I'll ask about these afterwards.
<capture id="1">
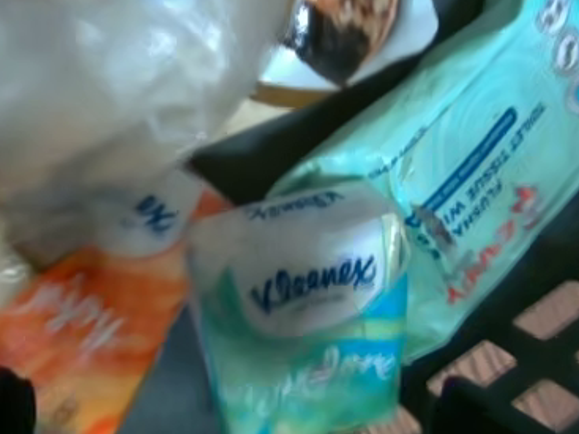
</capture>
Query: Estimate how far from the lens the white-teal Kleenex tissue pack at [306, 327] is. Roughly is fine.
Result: The depth is 123 mm.
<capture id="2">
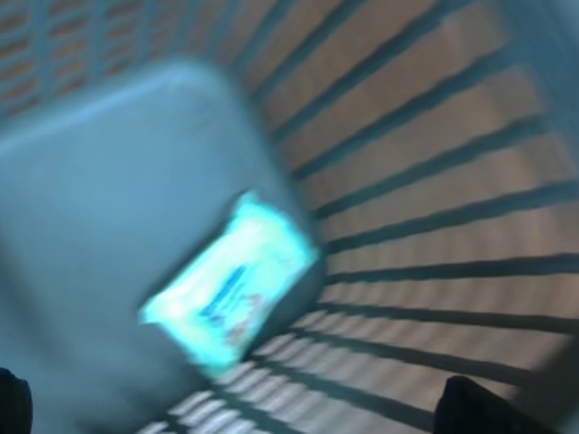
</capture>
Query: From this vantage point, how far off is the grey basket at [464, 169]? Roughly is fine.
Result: About 287 mm.
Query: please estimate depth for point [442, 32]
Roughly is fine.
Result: Roughly 258 mm.
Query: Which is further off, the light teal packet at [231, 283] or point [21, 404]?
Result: I think the light teal packet at [231, 283].
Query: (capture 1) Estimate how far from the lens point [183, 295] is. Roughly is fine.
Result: Roughly 129 mm.
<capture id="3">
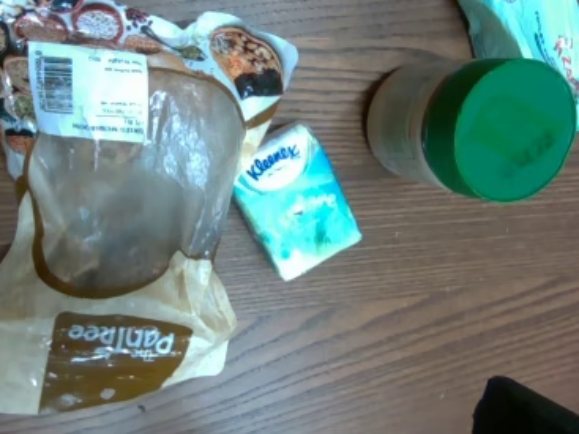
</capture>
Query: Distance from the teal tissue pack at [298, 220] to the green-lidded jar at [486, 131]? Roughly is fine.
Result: approx 100 mm
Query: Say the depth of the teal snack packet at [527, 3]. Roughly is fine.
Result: It's roughly 299 mm from the lens.
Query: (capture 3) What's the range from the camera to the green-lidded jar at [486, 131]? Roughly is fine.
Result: About 241 mm from the camera.
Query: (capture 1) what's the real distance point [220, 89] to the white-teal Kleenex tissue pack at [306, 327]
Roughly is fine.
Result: roughly 60 mm
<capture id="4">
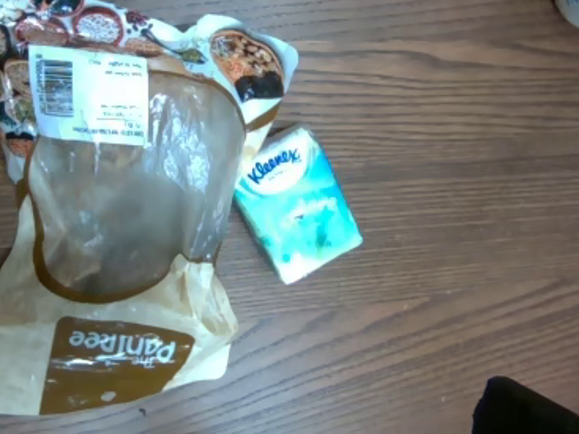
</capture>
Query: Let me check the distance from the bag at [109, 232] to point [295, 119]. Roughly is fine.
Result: approx 124 mm
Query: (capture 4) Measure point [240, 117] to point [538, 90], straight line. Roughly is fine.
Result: I'd say 209 mm.
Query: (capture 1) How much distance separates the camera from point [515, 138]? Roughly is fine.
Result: The depth is 156 mm.
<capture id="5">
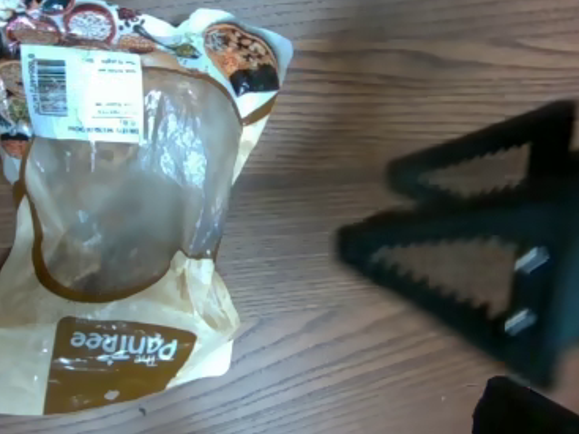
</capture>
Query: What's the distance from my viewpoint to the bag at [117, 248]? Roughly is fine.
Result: That's 243 mm.
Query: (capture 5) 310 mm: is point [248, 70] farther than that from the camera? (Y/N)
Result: N
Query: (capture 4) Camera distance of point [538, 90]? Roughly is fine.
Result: About 347 mm.
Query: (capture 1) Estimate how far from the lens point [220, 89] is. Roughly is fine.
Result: Its depth is about 119 mm.
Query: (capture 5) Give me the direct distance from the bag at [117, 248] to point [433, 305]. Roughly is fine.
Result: It's about 147 mm.
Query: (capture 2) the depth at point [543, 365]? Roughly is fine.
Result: I'd estimate 211 mm.
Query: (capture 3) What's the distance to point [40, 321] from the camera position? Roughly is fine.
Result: That's 234 mm.
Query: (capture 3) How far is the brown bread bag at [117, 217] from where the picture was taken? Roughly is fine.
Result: The depth is 246 mm.
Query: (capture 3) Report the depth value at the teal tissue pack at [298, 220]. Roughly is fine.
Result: About 281 mm.
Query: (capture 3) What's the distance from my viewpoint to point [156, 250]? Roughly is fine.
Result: Depth: 245 mm.
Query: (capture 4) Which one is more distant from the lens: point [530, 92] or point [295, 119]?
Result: My answer is point [530, 92].
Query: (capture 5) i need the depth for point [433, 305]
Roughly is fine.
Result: Point [433, 305] sits about 179 mm away.
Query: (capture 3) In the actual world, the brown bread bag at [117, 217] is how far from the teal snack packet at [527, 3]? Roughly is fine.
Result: It's about 252 mm.
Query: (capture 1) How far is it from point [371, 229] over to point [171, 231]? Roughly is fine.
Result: Looks like 48 mm.
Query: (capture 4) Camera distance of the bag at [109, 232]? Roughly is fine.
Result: About 239 mm from the camera.
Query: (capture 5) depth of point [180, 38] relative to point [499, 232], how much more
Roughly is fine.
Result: Around 68 mm deeper.
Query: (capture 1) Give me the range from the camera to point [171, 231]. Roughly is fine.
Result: The camera is 125 mm from point [171, 231].
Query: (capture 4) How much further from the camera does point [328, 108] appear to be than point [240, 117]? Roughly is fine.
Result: About 51 mm further away.
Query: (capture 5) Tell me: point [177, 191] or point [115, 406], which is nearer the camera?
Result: Point [177, 191] sits closer.
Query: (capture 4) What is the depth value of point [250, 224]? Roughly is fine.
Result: Roughly 280 mm.
